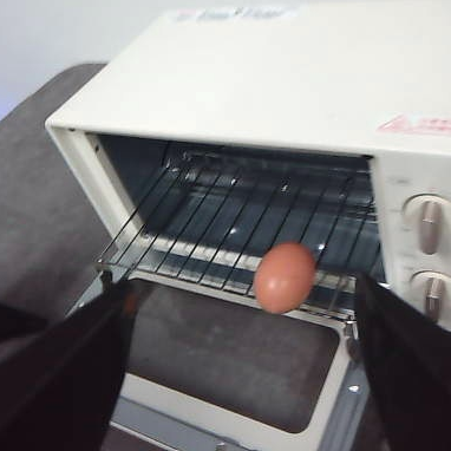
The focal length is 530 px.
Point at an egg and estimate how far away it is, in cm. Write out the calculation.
Location: (285, 276)
Endpoints: (284, 243), (284, 312)
Size in the image = 312 - 243 = 69 px
Physical size ≈ 5.5 cm
Depth = focal length · physical size / size in the image = 530 · 5.5 / 69 = 42.2 cm
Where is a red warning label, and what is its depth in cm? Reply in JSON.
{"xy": [403, 123], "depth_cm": 34.0}
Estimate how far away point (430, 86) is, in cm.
36.2
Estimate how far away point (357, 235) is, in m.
0.502
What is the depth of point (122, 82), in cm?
49.2
